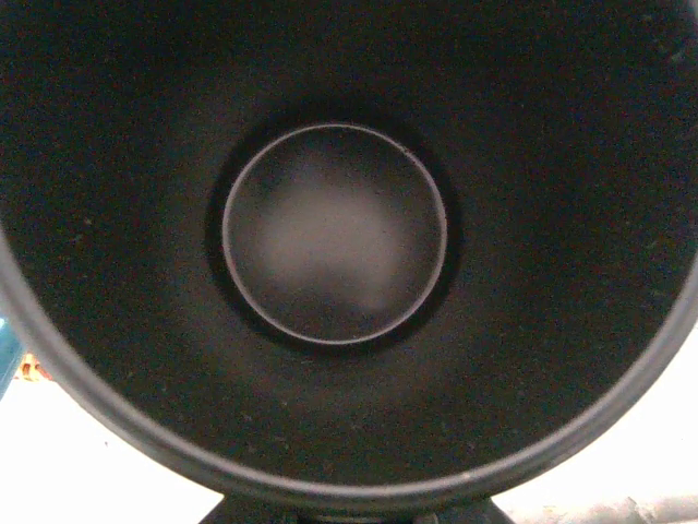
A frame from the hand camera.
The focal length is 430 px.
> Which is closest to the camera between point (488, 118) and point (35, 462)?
Point (488, 118), by the look of it.
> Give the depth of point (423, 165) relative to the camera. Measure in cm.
It's roughly 13.1 cm from the lens.
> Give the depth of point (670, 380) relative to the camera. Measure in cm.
The camera is 17.5 cm from point (670, 380).
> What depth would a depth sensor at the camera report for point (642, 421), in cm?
Depth: 17.2 cm.
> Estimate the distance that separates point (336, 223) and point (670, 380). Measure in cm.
Roughly 15.5 cm in a straight line.
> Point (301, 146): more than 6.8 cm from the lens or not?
Yes
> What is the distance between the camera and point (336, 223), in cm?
Somewhere near 13.5 cm.
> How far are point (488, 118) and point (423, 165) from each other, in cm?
3.7 cm
